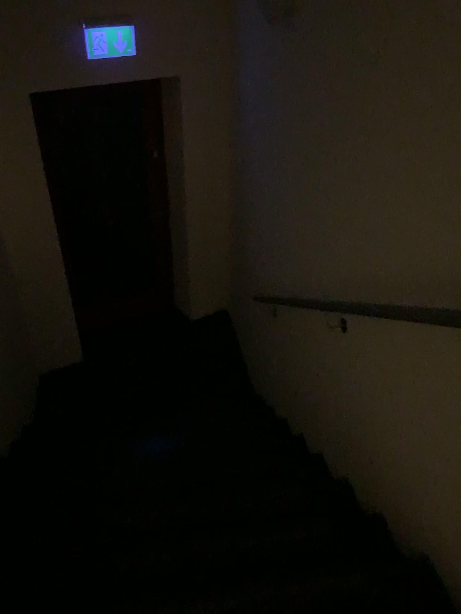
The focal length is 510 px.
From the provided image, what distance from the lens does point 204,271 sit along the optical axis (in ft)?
14.9

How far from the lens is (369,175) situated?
1646mm

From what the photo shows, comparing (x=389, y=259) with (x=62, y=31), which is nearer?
(x=389, y=259)

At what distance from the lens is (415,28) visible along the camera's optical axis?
4.26ft

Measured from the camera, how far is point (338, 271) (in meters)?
2.02

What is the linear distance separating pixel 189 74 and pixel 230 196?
35.9 inches

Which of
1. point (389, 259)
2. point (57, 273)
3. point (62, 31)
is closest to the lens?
point (389, 259)

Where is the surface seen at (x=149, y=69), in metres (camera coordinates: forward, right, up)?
(3.38, -0.53, 1.53)

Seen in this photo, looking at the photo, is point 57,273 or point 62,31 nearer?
point 62,31

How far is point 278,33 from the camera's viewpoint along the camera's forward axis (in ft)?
7.90

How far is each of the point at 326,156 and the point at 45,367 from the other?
2790mm

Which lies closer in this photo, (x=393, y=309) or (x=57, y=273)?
(x=393, y=309)

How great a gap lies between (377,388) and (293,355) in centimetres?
101

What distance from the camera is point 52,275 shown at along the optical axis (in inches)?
147

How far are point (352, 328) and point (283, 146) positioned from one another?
42.0 inches

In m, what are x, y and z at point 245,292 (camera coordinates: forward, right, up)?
(3.94, 0.12, 0.06)

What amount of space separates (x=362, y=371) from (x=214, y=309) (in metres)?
3.02

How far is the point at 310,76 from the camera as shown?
206 cm

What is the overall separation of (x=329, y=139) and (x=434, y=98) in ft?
2.40

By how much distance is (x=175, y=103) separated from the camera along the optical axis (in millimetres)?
3732

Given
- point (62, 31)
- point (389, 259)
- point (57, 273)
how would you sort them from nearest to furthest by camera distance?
point (389, 259), point (62, 31), point (57, 273)

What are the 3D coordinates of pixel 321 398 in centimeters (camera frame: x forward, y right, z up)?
(237, 43, -45)

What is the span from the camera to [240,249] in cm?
394
